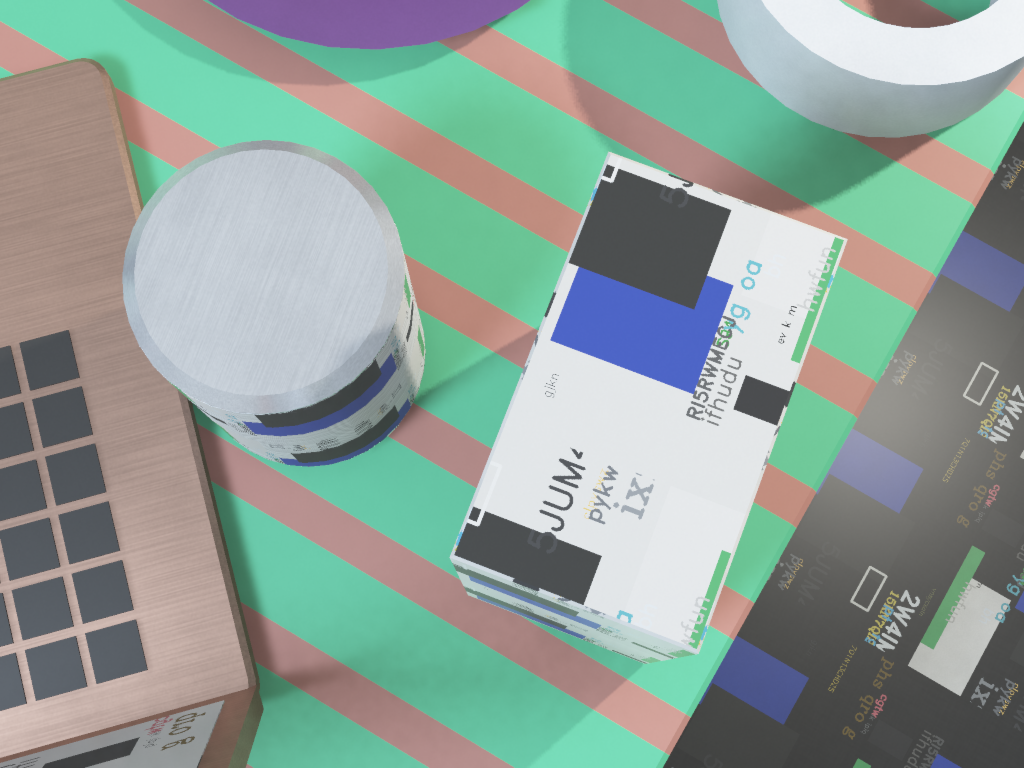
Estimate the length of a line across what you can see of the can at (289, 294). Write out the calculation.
True size ≈ 7.2 cm
Edge pixels: (187, 397), (382, 202)
Size in pixels = √((382 − 187)² + (397 − 202)²) = 276 px
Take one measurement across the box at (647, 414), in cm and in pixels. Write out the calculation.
True size ≈ 6.0 cm
Edge pixels: (523, 369), (768, 459)
Size in pixels = √((768 − 523)² + (459 − 369)²) = 261 px
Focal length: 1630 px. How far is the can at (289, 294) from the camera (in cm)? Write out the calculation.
Depth = focal length × true size ÷ size in pixels = 1630 × 7.2 ÷ 276 = 42.5 cm
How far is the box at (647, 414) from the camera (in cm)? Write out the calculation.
Depth = focal length × true size ÷ size in pixels = 1630 × 6.0 ÷ 261 = 37.5 cm
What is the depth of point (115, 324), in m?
0.520
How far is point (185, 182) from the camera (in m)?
0.427
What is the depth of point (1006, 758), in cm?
116.0
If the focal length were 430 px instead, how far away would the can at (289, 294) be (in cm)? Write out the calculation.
Depth = focal length × true size ÷ size in pixels = 430 × 7.2 ÷ 276 = 11.2 cm
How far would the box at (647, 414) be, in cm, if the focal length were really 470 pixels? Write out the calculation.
Depth = focal length × true size ÷ size in pixels = 470 × 6.0 ÷ 261 = 10.8 cm
